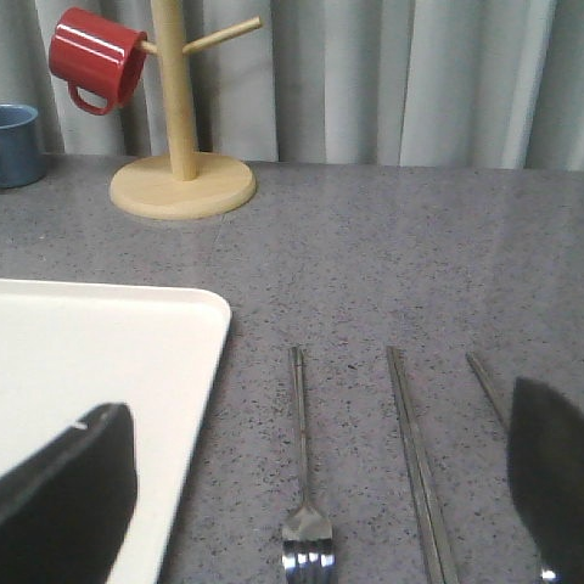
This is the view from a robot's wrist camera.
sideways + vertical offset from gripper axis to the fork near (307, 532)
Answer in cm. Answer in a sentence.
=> Move 0.8 centimetres to the left and 15.0 centimetres down.
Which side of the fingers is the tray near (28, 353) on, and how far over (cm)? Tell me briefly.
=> Just about 19.6 centimetres to the left.
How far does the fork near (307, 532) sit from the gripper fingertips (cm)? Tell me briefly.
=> Around 20.3 centimetres, I'd say.
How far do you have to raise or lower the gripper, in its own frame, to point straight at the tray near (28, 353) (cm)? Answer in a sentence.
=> In the gripper's own frame, the vertical correction needed to align with the tray near (28, 353) is 11.8 centimetres down.
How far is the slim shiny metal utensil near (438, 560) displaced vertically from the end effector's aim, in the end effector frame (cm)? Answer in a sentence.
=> Jog 15.7 centimetres down.
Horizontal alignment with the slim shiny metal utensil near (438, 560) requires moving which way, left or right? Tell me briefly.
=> Going by the photo, right.
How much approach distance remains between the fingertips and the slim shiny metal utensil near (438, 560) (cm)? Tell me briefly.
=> Looks like 12.6 centimetres.
